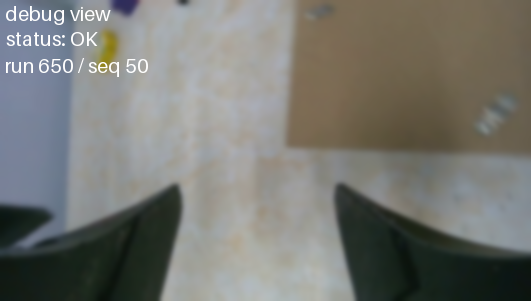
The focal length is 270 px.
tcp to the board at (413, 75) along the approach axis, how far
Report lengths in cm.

around 7.9 centimetres

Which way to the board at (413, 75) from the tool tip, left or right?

right

